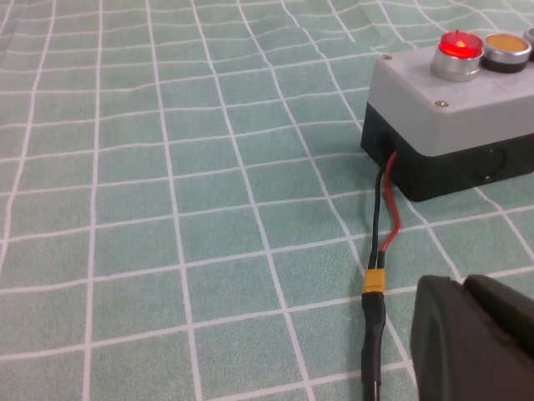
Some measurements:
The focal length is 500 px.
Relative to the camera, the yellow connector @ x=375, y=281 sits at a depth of 26.1 centimetres.
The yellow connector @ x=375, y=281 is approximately 1.0 centimetres in width.
